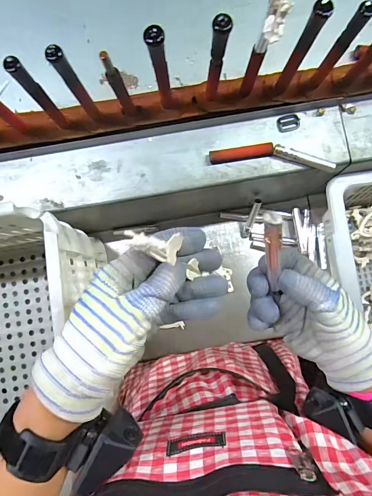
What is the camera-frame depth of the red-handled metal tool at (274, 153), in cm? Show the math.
Edges: (208, 155), (335, 164)
Real size parallel to the image plane: about 18.8 cm
Size in the image = sqrt((335 - 208)^2 + (164 - 155)^2) = 127 px
Focal length: about 330 px
Depth = focal length * real size / size in the image = 330 * 18.8 / 127 = 48.9 cm
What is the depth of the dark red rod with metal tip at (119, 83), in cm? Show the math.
Edges: (101, 51), (131, 115)
Real size parallel to the image plane: about 8.7 cm
Size in the image = sqrt((131 - 101)^2 + (115 - 51)^2) = 71 px
Depth = focal length * real size / size in the image = 330 * 8.7 / 71 = 40.4 cm
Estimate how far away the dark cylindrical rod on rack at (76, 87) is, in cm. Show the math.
Edges: (48, 45), (95, 121)
Real size parallel to the image plane: about 10.9 cm
Size in the image = sqrt((95 - 48)^2 + (121 - 45)^2) = 89 px
Depth = focal length * real size / size in the image = 330 * 10.9 / 89 = 40.4 cm
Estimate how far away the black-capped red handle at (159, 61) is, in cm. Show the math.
Edges: (154, 24), (165, 108)
Real size parallel to the image plane: about 10.4 cm
Size in the image = sqrt((165 - 154)^2 + (108 - 24)^2) = 85 px
Depth = focal length * real size / size in the image = 330 * 10.4 / 85 = 40.4 cm
